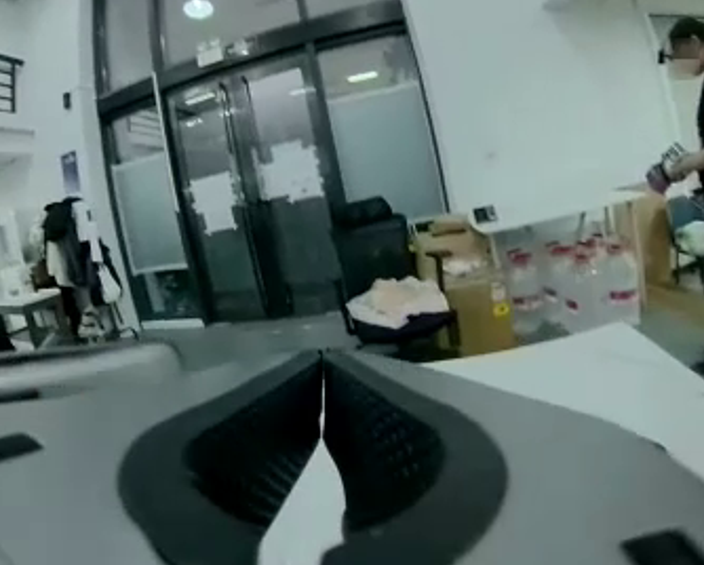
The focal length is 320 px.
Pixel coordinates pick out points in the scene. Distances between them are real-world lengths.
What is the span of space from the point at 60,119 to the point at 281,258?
2982 millimetres

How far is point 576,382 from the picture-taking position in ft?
1.736

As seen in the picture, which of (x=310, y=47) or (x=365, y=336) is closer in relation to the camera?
(x=365, y=336)

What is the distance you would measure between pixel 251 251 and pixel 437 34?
2.568m

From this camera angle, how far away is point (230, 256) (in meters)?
3.065

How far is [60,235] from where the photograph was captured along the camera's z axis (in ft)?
8.004

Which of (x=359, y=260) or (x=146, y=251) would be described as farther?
(x=146, y=251)

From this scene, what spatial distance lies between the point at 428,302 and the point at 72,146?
375.9cm

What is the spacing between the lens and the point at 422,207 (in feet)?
9.026

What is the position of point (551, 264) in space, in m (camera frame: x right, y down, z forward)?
(1.316, -0.064, 1.964)

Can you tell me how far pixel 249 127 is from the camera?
2634mm

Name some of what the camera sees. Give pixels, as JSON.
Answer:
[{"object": "table", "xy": [652, 391]}]

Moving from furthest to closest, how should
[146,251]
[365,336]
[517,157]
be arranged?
[146,251]
[517,157]
[365,336]

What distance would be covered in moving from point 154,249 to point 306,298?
175.9 centimetres

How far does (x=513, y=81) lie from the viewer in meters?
2.045

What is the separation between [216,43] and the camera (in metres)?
2.310

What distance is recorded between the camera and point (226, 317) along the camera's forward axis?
3.294m

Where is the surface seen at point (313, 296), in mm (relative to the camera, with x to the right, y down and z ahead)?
(-372, 137, 3100)
